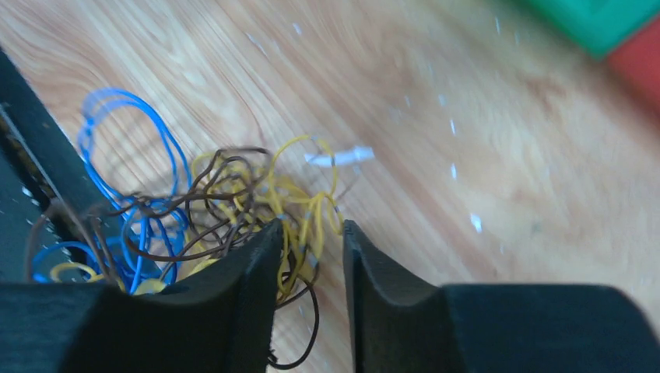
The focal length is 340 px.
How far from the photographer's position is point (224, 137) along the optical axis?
178mm

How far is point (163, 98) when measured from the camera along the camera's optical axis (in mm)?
186

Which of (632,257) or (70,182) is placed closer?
(632,257)

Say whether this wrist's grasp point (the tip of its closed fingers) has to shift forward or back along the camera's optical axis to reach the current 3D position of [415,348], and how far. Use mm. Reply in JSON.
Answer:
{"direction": "back", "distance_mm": 97}

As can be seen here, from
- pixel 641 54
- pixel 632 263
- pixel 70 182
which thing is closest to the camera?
pixel 641 54

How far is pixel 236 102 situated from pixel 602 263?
0.19 m

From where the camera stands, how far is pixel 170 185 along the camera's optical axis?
0.592ft

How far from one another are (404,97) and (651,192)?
4.51 inches

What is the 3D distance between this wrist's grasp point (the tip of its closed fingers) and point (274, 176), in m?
0.04

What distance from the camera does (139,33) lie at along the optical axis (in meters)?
0.19

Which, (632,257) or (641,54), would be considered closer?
(641,54)

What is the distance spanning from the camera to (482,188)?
0.15 meters

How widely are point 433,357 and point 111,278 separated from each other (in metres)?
0.19

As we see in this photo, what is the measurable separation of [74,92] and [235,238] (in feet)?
0.44

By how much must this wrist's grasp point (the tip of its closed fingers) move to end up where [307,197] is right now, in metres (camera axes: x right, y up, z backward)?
(-0.004, 0.013, -0.019)

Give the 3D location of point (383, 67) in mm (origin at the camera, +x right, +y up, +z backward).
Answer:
(28, 59, -168)

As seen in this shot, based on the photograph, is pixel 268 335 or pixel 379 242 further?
pixel 379 242

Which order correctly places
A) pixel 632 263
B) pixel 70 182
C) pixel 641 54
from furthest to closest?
pixel 70 182 > pixel 632 263 > pixel 641 54

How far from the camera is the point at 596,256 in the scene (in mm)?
145

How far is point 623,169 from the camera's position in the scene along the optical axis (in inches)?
5.78

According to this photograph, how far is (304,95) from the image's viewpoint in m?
0.17

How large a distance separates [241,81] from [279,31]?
3.4 cm

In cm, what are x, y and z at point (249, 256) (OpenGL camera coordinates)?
(-2.3, -2.1, -10.0)

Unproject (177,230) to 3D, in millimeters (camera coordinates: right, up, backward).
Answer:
(-80, -24, -177)

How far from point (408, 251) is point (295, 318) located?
6.4cm

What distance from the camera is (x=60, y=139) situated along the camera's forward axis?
20.0 centimetres

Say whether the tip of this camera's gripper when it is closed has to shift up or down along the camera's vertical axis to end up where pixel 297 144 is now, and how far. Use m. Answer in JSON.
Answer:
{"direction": "up", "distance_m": 0.040}
